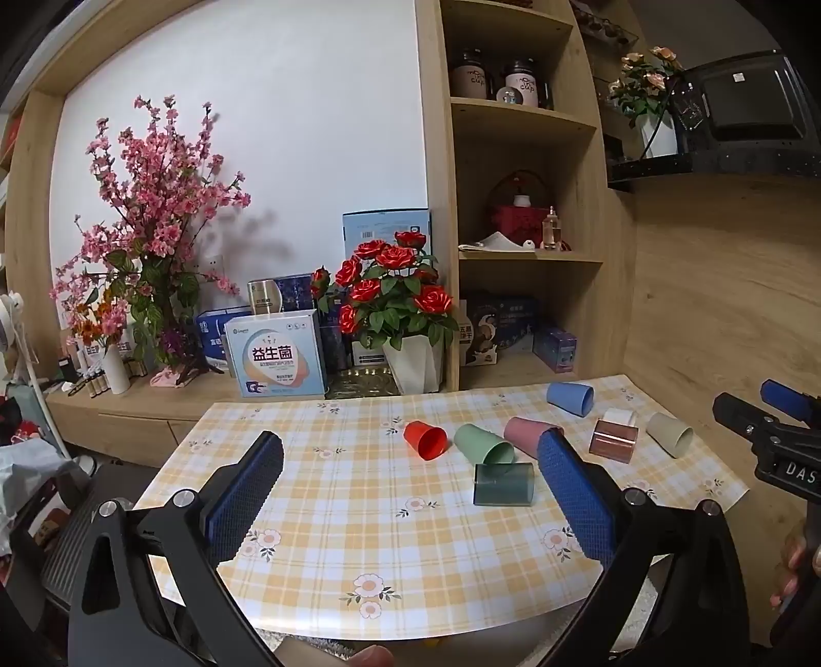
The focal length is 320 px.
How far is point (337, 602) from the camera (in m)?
0.287
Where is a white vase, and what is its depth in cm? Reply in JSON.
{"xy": [414, 364], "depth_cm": 78.9}
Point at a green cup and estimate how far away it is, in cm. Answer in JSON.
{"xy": [480, 445], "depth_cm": 50.5}
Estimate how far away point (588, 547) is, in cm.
6.6
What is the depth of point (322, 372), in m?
0.875
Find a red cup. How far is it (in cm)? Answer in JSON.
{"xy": [426, 438], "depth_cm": 57.9}
